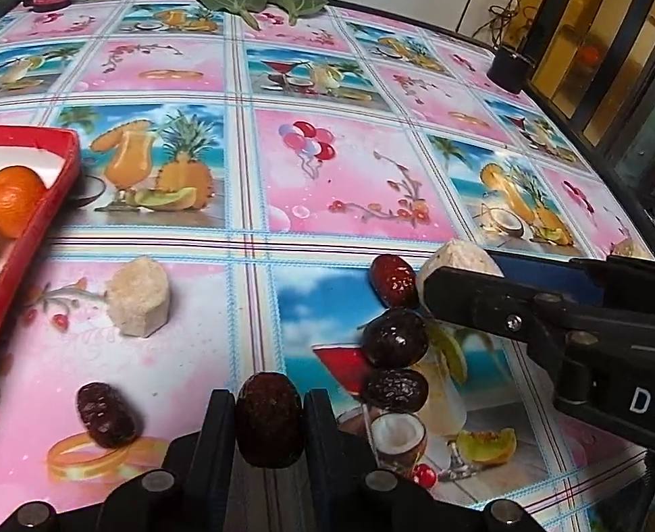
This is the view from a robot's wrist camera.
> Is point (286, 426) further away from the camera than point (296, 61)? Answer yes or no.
No
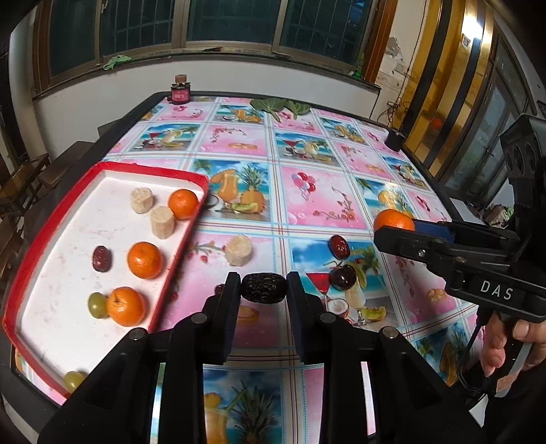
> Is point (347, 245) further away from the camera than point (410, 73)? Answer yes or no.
No
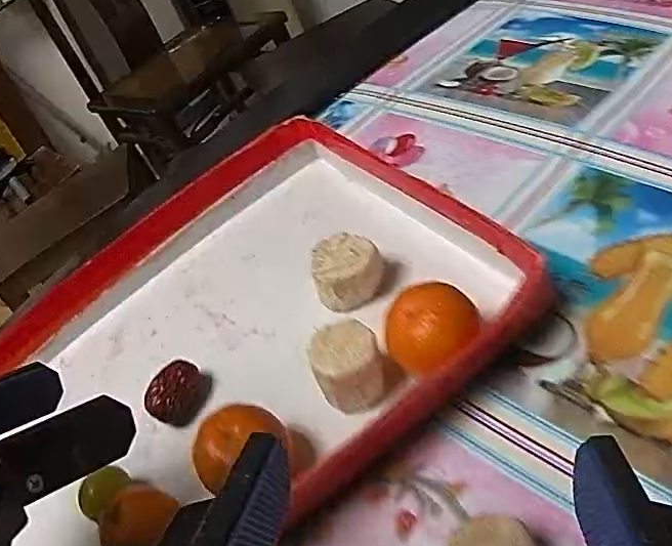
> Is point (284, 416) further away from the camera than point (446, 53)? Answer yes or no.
No
